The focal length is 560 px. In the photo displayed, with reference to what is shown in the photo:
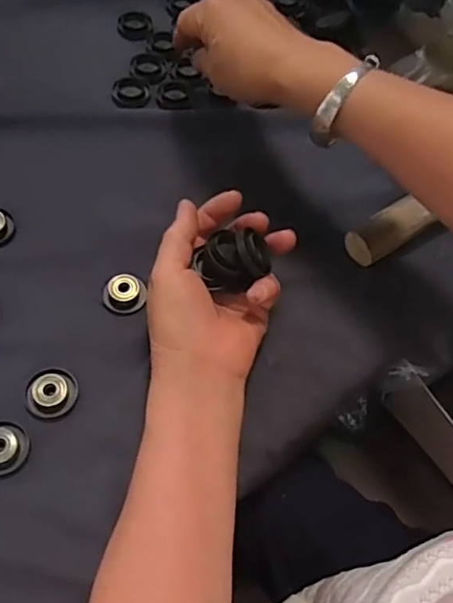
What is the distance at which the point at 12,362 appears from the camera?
0.376 metres

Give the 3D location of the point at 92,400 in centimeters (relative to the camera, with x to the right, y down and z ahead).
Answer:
(-8.7, 6.5, 36.5)

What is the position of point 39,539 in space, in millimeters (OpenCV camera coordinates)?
(-109, 139, 323)

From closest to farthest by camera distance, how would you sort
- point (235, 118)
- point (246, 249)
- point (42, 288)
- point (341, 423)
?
point (246, 249) < point (42, 288) < point (235, 118) < point (341, 423)

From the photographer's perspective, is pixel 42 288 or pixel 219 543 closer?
pixel 219 543

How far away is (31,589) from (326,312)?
0.254 metres

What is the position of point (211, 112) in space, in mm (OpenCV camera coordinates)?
(-12, -157, 472)

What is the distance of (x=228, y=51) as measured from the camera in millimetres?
380

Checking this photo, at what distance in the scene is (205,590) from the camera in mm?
291

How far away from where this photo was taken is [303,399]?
1.240ft

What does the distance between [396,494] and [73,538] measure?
2.075ft

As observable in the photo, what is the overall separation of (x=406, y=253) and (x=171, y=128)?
0.709ft

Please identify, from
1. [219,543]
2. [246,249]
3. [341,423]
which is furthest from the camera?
[341,423]

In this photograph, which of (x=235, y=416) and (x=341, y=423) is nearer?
(x=235, y=416)

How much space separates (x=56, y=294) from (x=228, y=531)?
0.665 feet

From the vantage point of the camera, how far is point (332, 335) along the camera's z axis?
0.397m

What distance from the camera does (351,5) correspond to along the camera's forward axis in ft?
1.814

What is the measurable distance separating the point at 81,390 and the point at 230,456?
0.110m

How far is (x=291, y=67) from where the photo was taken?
35.9 cm

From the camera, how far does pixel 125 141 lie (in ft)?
1.545

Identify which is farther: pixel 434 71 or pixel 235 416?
pixel 434 71

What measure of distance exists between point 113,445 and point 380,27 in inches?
17.79

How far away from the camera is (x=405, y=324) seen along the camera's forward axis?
43.3 cm
